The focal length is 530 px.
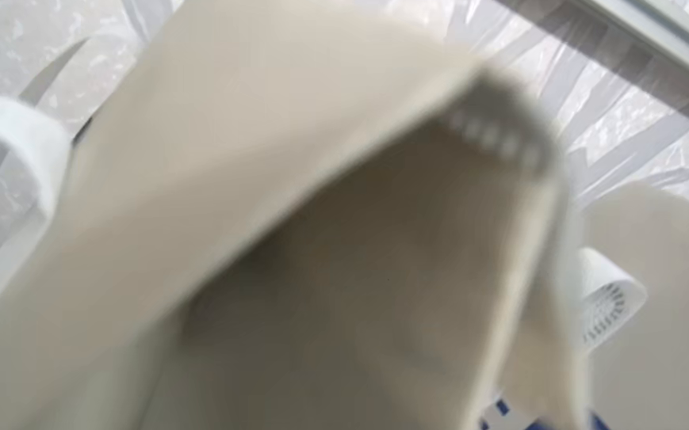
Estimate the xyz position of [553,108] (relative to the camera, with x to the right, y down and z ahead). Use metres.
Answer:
(0.191, -0.092, 0.552)

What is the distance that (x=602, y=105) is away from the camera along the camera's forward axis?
57.2 centimetres

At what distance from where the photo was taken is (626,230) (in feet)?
0.751

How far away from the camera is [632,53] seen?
0.560 meters

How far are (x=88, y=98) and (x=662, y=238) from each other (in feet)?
1.195

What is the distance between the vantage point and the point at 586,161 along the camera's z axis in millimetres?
593

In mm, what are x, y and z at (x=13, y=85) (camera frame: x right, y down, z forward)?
(-241, -89, 362)

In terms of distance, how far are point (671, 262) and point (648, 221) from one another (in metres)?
0.022

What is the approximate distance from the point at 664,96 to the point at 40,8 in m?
0.574

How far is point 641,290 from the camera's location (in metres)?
0.200

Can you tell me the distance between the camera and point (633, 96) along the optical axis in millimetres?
580

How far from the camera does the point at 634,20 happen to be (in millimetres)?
495

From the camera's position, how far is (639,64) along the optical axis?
568 mm

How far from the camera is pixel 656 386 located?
18.4 centimetres

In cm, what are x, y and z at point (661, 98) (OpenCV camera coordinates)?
(30.6, -10.4, 59.4)
